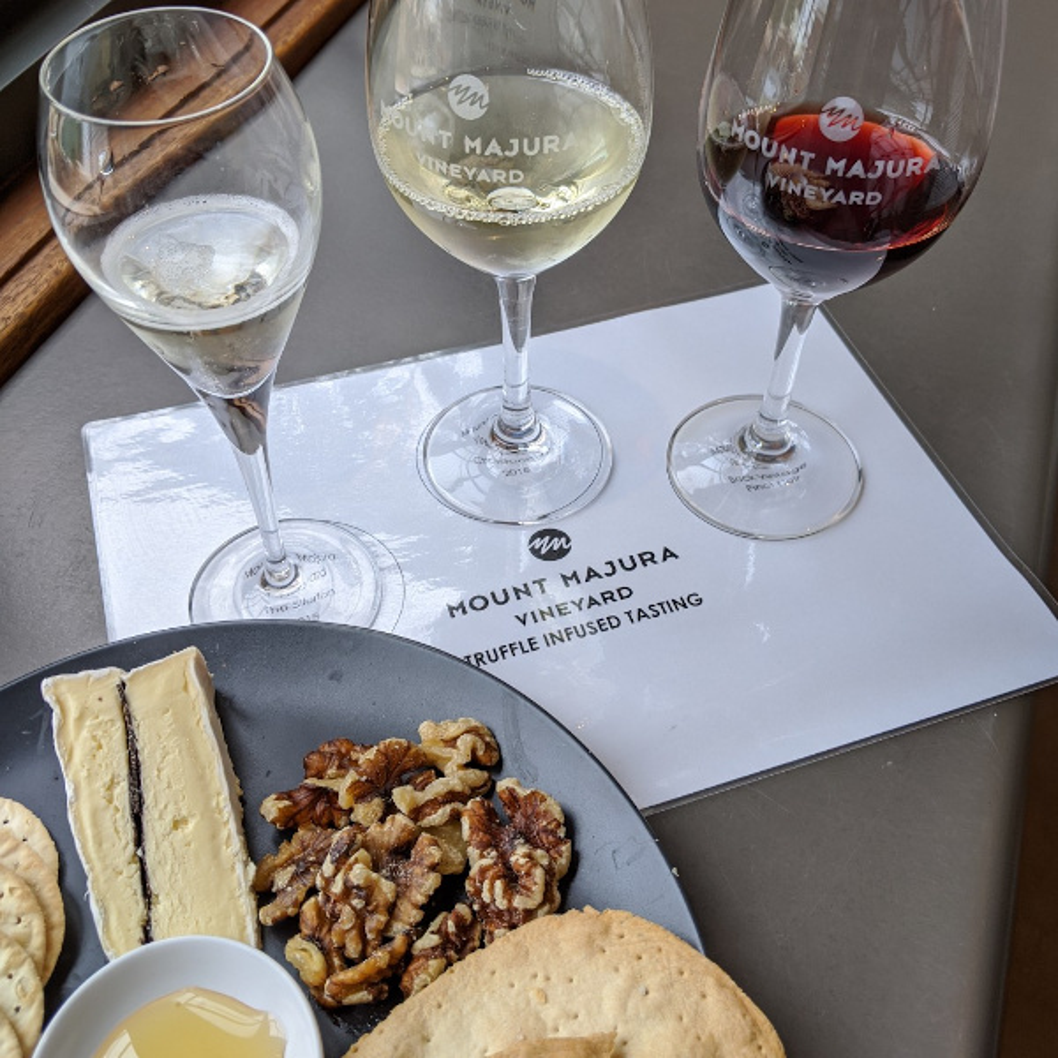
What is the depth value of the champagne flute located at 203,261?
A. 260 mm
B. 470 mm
B

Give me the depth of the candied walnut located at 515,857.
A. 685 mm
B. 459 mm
B

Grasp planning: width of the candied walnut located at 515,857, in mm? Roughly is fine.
26 mm

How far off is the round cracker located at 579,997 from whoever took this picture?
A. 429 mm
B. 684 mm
A

